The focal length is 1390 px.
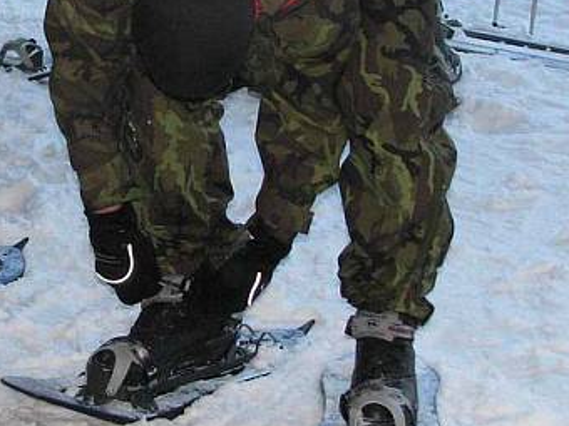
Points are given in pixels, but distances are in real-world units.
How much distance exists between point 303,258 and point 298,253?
0.11 feet

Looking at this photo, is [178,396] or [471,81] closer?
[178,396]

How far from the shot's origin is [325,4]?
259 cm

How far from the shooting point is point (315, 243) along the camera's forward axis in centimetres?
391

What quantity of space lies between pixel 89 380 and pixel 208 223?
0.45 m

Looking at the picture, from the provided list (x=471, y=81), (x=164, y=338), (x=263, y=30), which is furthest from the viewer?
(x=471, y=81)

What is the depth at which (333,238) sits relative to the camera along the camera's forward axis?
156 inches

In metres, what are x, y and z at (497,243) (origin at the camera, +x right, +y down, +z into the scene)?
(0.58, 0.08, 3.93)

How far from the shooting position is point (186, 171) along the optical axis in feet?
10.1

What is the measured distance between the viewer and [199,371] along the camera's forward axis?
317cm

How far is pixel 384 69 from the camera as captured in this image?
8.99 feet

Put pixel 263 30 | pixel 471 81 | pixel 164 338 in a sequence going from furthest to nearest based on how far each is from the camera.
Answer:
pixel 471 81, pixel 164 338, pixel 263 30

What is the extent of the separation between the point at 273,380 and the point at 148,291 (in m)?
0.35

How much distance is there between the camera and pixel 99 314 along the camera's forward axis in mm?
3471

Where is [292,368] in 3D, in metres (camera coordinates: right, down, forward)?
(0.02, 0.36, 3.25)

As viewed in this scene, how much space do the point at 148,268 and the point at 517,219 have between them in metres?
1.43

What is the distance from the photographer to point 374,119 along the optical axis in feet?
9.08

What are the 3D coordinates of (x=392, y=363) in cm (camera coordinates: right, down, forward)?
(22, 31, 297)

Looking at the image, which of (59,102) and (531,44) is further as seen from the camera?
(531,44)

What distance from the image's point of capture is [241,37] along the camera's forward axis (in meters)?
2.37

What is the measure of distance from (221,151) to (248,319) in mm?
527

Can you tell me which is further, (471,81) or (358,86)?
(471,81)

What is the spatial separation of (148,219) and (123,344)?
0.99 feet
